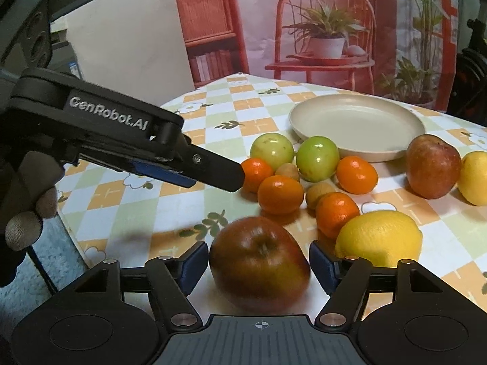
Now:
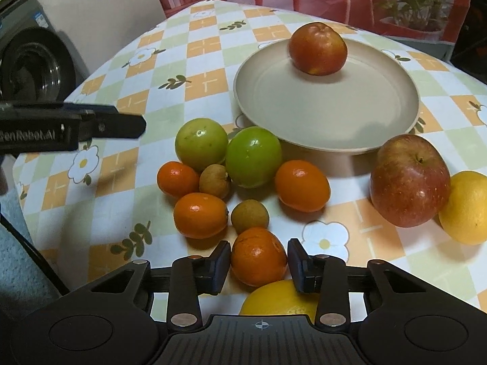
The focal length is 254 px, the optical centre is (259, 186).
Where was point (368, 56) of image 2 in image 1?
[382, 106]
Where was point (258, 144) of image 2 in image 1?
[321, 146]
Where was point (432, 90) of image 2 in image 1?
[432, 127]
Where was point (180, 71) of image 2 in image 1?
[232, 118]
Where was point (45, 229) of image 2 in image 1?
[91, 223]
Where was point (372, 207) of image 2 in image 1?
[408, 191]
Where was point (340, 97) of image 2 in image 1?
[367, 132]
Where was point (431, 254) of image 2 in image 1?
[460, 217]
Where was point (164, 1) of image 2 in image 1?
[195, 73]
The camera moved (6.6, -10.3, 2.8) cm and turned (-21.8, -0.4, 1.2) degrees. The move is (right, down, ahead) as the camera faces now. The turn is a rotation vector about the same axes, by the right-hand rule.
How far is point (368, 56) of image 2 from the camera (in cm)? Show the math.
Match in image 1: (382, 106)
Lens distortion: too large to triangulate
Depth: about 26.7 cm
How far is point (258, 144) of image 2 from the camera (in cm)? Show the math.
Match in image 1: (321, 146)
Lens distortion: small
With the camera's turn undone = (321, 146) rotated by (21.8, 0.4, -1.2) degrees = (330, 33)
Disparity in y = 33 - 144 = -111 px
Pixels from centre = 33 - 186 = -153 px
Depth = (focal length * move down - pixels from centre * move ahead) / disparity = (254 * (-10.3) - (-153) * 2.8) / (-111) = (-2616.2 - (-428.4)) / (-111) = -2187.8 / (-111) = 19.7 cm
